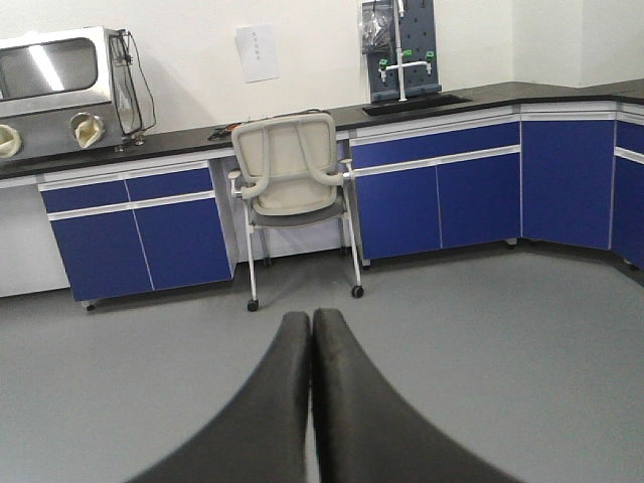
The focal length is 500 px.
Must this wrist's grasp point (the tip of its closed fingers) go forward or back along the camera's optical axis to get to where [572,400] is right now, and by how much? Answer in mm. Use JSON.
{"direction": "forward", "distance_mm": 1342}

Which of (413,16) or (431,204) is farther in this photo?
(413,16)

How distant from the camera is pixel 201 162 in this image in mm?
2241

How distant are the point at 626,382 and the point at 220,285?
177.8 cm

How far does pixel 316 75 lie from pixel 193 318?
1.492m

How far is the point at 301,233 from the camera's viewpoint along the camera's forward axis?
2738 mm

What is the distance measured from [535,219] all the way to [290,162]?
1198 mm

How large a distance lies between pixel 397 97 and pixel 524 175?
0.839 meters

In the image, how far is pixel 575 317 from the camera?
6.073ft

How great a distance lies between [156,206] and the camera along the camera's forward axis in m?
2.298

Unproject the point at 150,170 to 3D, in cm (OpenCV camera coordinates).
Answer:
(-71.2, -22.1, 224.0)

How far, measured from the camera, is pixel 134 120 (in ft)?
8.352

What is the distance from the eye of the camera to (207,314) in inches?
90.40

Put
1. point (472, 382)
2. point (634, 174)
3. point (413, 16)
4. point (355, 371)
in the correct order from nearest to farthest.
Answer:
point (355, 371) < point (472, 382) < point (634, 174) < point (413, 16)

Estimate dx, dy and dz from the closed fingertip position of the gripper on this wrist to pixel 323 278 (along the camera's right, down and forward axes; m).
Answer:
(0.070, 0.263, 2.371)

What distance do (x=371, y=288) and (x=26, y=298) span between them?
191.5cm

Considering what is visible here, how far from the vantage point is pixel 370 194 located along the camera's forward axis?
91.48 inches

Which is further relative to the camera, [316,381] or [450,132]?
[450,132]

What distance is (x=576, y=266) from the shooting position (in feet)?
7.269

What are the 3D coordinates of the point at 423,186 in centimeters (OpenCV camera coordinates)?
(53.0, -15.4, 232.4)

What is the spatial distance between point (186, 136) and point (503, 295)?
169.8 cm

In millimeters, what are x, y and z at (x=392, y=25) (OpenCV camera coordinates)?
(447, -1039, 2678)

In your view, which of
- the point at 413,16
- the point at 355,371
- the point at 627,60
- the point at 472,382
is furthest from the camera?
the point at 413,16

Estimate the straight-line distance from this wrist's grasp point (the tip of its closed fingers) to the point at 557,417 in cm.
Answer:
156.2

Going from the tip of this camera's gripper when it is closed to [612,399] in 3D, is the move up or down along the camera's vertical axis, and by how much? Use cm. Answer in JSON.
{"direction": "down", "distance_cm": 49.0}

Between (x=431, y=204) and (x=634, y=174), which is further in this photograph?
(x=431, y=204)

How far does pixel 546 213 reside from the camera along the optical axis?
2.303 metres
